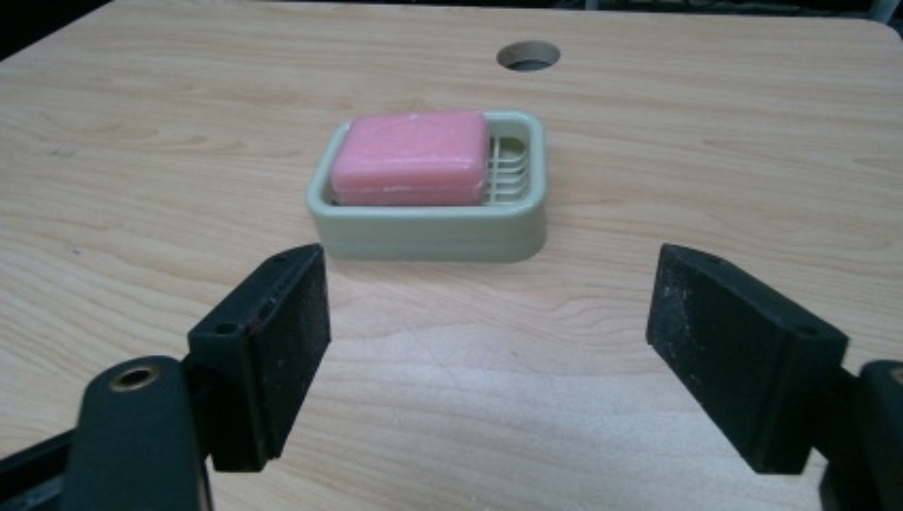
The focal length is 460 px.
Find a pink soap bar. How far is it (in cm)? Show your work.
Pixel: (409, 162)
Endpoints: (337, 158), (486, 158)
Apparent size = 486 - 337 = 149 px
True size ≈ 7.6 cm
Depth = focal length × true size / apparent size = 460 × 7.6 / 149 = 23.5 cm
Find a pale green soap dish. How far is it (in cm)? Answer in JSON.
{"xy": [493, 233], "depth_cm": 21.9}
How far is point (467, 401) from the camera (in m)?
0.190
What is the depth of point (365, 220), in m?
0.224
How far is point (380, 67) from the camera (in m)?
0.380
